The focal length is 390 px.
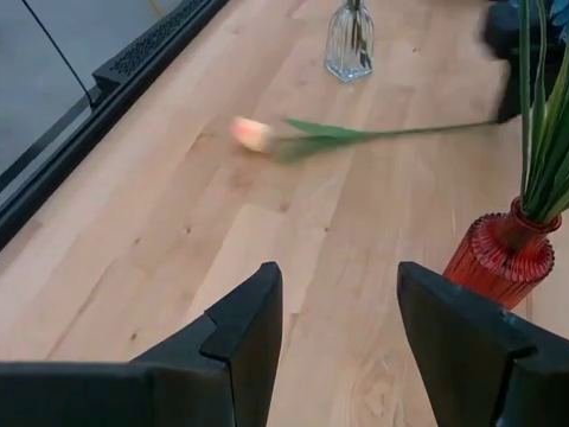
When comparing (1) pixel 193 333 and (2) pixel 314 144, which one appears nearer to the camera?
(1) pixel 193 333

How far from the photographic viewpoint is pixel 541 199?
218 mm

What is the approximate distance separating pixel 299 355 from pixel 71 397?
0.297 metres

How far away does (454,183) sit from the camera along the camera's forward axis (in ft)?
1.347

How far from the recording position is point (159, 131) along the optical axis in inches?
19.19

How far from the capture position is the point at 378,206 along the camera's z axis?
398mm

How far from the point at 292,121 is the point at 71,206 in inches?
10.59

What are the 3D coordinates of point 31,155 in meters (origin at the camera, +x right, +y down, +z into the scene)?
(-1.154, -0.262, 1.799)

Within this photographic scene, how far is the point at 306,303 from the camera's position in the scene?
0.341 m

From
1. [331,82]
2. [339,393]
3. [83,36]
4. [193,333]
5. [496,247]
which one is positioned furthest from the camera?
[83,36]

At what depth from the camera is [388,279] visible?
13.75 inches

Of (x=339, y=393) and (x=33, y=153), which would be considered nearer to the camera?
(x=339, y=393)

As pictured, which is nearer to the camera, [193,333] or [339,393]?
[193,333]

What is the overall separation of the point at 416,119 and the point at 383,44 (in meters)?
0.173

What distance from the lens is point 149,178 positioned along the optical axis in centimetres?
44.2

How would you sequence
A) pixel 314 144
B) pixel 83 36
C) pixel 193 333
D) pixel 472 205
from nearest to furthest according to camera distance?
pixel 193 333, pixel 472 205, pixel 314 144, pixel 83 36

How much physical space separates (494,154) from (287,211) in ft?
0.821

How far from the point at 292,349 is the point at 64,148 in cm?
34.7

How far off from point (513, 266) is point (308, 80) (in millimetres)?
379

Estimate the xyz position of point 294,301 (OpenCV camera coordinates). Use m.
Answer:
(0.009, 0.079, 0.343)

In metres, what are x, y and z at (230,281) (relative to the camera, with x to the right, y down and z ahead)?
(-0.049, 0.063, 0.359)

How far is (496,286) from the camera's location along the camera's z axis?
0.844 feet

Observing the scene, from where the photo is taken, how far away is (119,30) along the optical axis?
2412 millimetres
